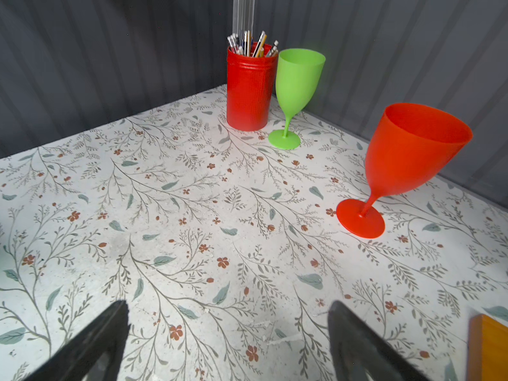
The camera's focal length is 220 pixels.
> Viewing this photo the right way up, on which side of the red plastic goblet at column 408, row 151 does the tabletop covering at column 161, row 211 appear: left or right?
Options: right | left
left
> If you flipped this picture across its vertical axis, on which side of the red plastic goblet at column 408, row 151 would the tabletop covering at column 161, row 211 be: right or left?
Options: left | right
right
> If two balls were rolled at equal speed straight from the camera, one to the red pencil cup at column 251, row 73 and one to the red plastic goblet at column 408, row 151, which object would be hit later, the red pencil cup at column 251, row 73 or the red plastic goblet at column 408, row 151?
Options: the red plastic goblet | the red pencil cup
the red pencil cup
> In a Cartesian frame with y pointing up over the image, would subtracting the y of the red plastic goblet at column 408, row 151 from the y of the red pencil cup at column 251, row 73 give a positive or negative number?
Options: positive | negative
positive
